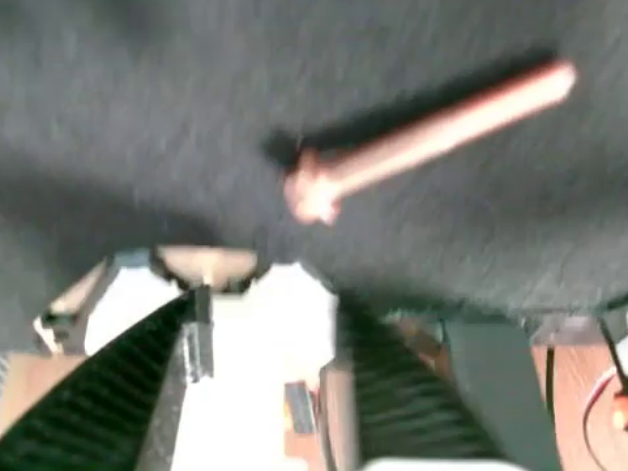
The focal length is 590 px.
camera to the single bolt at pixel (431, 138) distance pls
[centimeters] 15.0 cm.
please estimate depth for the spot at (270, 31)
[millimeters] 130 mm.
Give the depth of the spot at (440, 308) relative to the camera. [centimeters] 25.9 cm.
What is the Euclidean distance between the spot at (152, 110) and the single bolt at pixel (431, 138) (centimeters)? 7.2 cm.
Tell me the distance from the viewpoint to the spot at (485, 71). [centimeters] 14.7 cm.
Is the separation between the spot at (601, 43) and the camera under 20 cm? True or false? True.
